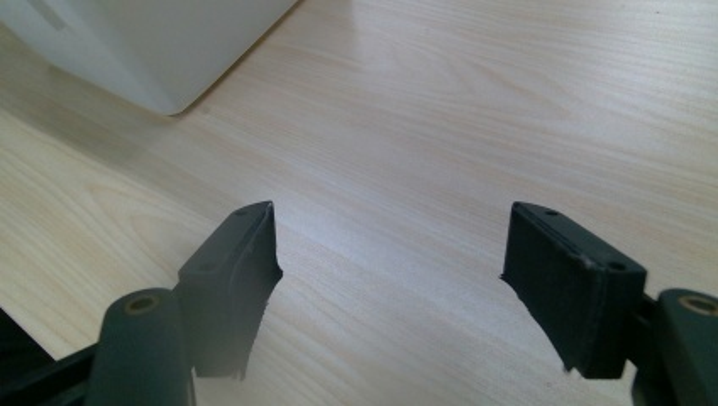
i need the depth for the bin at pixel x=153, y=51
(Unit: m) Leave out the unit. 0.208
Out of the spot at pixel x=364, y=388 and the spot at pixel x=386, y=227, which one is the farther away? spot at pixel x=386, y=227
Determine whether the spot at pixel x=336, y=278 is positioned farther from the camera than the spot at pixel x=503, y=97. Nope
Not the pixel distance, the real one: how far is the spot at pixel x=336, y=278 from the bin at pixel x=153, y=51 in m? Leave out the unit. 0.165
